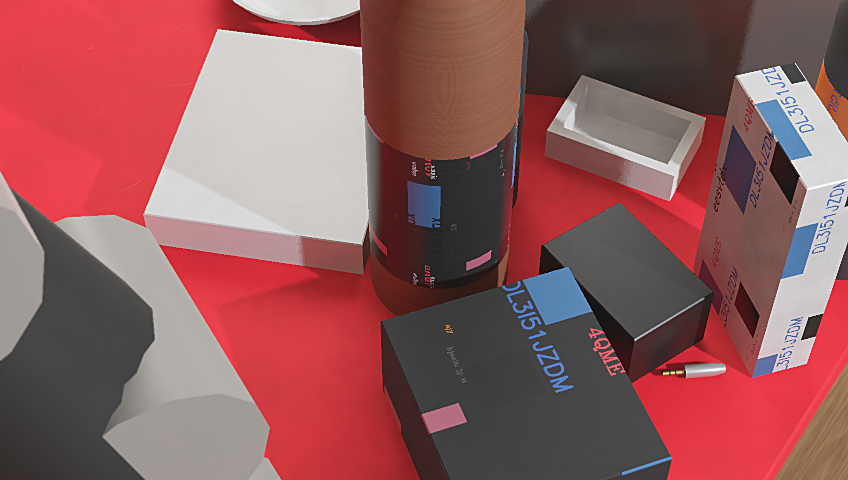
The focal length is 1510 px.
The box @ column 270, row 156 and the plug @ column 697, row 370 are 0.31 m apart.
Looking through the camera, the plug @ column 697, row 370 is about 0.92 m away.
The distance from the camera to pixel column 731, row 311 is 0.93 m.
